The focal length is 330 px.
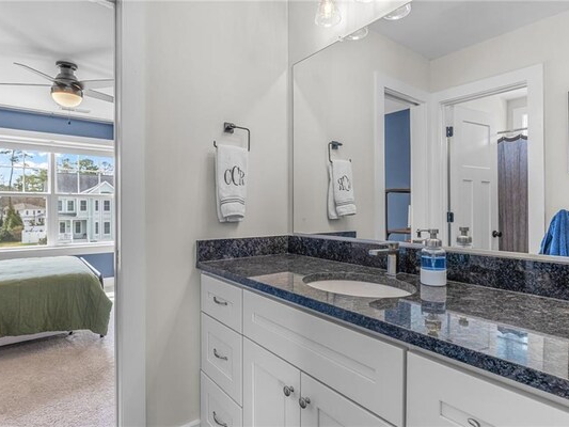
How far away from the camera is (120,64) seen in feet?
4.52

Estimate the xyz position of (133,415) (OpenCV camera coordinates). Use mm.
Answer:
(-664, 890, 1432)

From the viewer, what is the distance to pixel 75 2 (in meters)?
2.02

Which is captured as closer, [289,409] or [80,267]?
[289,409]

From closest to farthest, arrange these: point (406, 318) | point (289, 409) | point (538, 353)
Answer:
point (538, 353) → point (406, 318) → point (289, 409)

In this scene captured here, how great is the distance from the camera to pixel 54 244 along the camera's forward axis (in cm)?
430

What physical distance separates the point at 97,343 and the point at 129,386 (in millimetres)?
1753

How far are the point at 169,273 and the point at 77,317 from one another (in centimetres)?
181

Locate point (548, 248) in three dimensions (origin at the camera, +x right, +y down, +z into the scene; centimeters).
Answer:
(80, 10, 101)

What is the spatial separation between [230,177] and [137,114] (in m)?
0.49

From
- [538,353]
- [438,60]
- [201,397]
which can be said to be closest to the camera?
[538,353]

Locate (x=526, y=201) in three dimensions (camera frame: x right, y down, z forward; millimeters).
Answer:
(774, -40, 1073)

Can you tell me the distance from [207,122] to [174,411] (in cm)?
139

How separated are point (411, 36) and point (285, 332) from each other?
4.21 feet

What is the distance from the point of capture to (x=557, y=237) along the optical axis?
1.00 meters

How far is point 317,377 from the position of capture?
0.96 meters

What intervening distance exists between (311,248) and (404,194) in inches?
22.8

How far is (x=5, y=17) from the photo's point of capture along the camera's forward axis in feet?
7.01

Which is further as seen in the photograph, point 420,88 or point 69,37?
point 69,37

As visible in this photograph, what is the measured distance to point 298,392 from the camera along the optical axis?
40.4 inches

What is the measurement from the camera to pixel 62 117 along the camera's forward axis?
4302 millimetres

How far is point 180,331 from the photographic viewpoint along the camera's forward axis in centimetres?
155

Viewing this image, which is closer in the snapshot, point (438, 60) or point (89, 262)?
point (438, 60)
